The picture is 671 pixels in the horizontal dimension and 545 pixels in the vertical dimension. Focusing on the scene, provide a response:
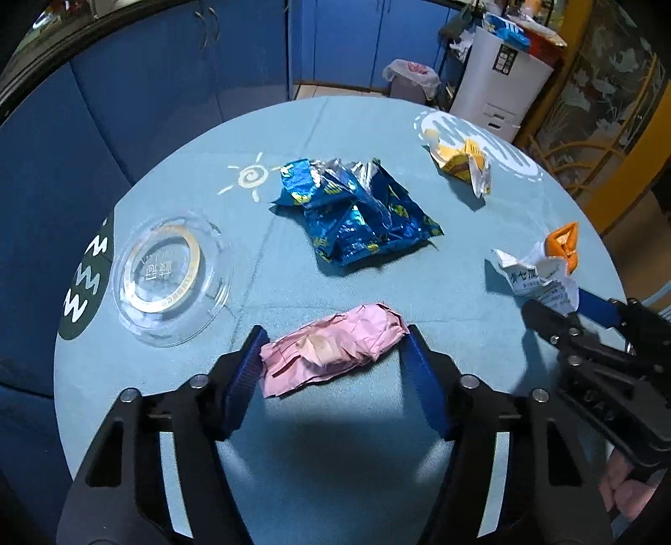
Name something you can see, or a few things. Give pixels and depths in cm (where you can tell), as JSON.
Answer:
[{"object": "blue foil bag", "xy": [357, 218], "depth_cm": 12.6}, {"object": "clear glass dish", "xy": [168, 277]}, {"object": "round light-blue table", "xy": [336, 461], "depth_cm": 9.8}, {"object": "crumpled pink wrapper", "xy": [336, 348], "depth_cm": 10.4}, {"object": "yellow wrapper", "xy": [461, 162], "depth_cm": 16.8}]

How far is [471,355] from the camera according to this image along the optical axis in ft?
0.41

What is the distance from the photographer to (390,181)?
130 millimetres

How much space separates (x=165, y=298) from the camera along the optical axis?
0.414 feet

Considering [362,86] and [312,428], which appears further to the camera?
[362,86]

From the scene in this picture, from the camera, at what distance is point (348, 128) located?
0.678 ft

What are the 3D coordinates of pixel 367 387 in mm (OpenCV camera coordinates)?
(16, 57, 116)

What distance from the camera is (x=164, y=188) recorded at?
166 mm

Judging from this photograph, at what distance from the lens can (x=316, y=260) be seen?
14.5 centimetres

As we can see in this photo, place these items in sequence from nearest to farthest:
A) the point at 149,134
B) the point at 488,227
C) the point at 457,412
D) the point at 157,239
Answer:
1. the point at 457,412
2. the point at 157,239
3. the point at 488,227
4. the point at 149,134

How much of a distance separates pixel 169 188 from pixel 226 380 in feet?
0.54

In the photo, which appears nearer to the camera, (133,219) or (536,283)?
(536,283)

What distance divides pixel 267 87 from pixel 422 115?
0.96 meters

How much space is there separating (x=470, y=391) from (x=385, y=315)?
2.09 inches

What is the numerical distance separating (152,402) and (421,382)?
3.88 inches

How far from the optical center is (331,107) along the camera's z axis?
223 mm

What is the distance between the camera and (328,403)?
0.365 ft

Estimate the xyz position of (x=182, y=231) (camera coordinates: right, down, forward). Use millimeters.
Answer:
(-100, -25, 147)
